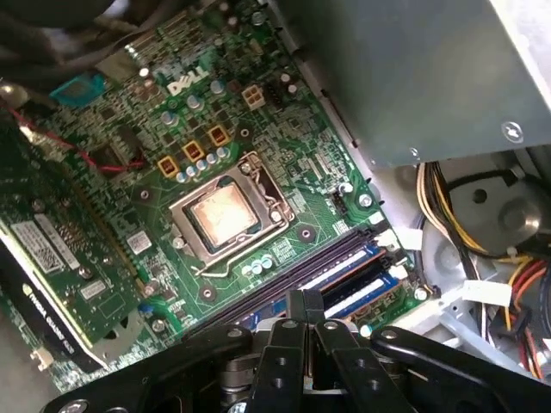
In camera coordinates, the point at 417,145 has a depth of 14.5 centimeters.
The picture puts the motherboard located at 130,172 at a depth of 21.5 centimeters.
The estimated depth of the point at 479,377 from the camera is 8.5 centimeters.
